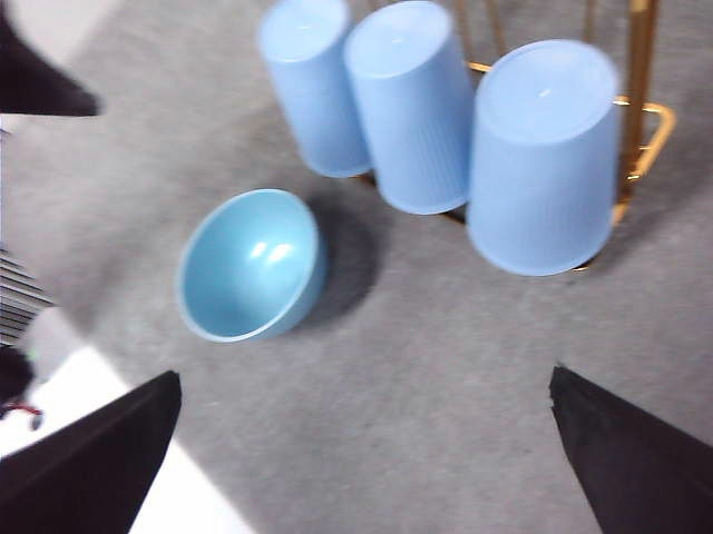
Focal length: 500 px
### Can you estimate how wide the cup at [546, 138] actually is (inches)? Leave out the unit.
2.6

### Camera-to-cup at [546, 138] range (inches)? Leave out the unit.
8.2

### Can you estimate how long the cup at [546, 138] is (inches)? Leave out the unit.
4.9

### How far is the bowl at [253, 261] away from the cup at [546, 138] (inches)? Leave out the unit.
10.8

